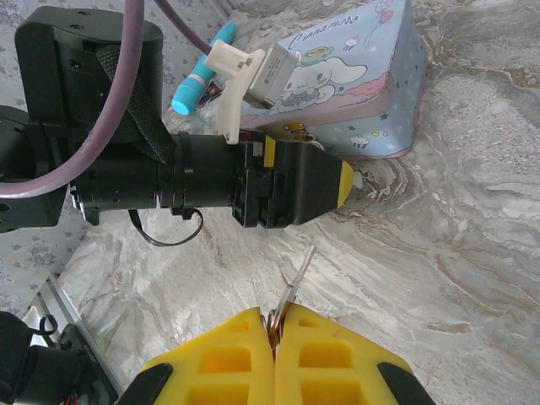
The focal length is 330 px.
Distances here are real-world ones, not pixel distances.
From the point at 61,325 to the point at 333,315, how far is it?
1.581ft

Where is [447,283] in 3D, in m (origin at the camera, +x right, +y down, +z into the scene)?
(0.119, 0.054, 0.220)

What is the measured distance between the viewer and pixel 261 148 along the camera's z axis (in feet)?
0.73

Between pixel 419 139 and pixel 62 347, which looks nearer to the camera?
pixel 419 139

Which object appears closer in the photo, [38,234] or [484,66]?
[484,66]

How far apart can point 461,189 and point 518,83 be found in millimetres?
102

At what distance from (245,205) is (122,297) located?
321 millimetres

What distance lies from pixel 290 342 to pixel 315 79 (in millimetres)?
258

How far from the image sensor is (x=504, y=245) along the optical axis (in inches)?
8.28

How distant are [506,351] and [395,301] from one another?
0.07 m

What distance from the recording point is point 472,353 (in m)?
0.19

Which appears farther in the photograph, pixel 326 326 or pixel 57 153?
pixel 57 153

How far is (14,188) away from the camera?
0.527 ft

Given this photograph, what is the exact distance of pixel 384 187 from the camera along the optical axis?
0.942 feet

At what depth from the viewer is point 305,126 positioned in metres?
0.28

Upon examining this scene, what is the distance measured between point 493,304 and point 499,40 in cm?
23.6

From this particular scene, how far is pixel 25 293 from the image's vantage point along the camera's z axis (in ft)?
2.07

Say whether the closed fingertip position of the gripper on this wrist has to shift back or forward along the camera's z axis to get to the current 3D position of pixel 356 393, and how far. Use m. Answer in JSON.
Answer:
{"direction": "back", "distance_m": 0.035}

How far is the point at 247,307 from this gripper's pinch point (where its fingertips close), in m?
0.23

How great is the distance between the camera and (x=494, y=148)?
24.5 centimetres

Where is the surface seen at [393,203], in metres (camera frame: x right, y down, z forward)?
(0.102, 0.001, 0.274)

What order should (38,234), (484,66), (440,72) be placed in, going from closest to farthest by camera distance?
(484,66)
(440,72)
(38,234)

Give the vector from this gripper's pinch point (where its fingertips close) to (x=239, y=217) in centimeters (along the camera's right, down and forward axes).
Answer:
(-2.4, -2.5, 14.7)

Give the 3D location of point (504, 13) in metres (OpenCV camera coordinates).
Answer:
(0.215, -0.175, 0.301)

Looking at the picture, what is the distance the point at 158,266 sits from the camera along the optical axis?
438 millimetres

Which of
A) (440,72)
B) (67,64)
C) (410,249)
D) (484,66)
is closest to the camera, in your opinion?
(67,64)

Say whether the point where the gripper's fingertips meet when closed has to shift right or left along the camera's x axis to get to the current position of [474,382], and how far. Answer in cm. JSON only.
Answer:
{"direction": "right", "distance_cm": 11.5}
